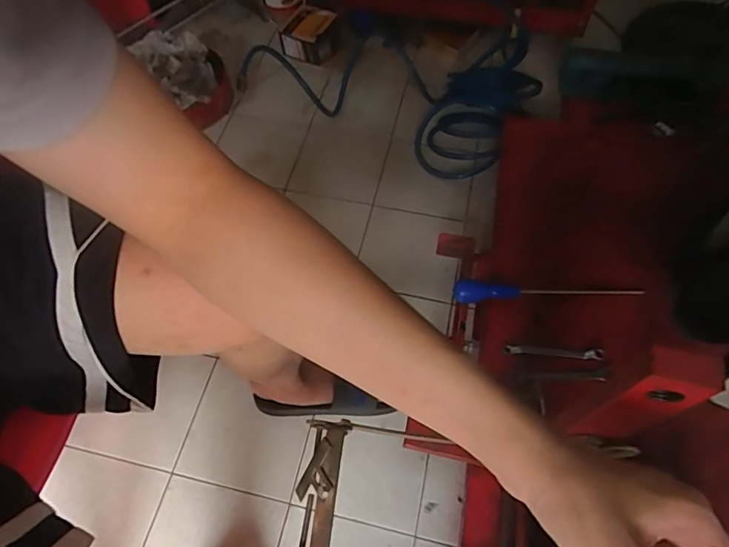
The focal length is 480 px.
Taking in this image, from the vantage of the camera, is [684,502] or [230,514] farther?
[230,514]

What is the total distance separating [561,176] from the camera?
84.8 centimetres

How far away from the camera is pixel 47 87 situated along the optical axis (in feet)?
0.649

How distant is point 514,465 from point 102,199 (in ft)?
0.865

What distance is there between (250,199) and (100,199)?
0.081 metres

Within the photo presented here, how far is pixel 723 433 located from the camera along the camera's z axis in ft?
2.025

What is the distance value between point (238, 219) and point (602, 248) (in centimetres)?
66.4

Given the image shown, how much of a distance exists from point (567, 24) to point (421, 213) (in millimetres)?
578

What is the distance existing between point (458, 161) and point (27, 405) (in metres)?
0.858

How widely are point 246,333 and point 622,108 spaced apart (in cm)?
81.8

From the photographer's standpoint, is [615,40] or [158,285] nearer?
[158,285]

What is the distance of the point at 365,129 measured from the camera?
1085mm

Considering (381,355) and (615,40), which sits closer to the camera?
(381,355)

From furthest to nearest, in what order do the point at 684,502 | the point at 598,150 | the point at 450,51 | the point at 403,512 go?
the point at 450,51 > the point at 598,150 > the point at 403,512 > the point at 684,502

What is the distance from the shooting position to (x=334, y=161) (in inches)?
42.13

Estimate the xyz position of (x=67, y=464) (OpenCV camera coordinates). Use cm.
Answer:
(-47.7, 30.7, 76.6)

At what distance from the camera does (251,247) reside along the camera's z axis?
0.915 ft

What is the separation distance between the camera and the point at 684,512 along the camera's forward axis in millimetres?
231

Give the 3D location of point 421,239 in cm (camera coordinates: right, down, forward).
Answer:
(12.1, -7.3, 100.6)

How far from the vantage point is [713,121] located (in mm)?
836

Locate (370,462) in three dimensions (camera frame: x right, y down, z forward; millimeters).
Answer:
(9, 307, 776)

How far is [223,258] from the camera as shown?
0.926ft

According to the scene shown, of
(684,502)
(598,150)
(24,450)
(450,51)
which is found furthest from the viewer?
(450,51)
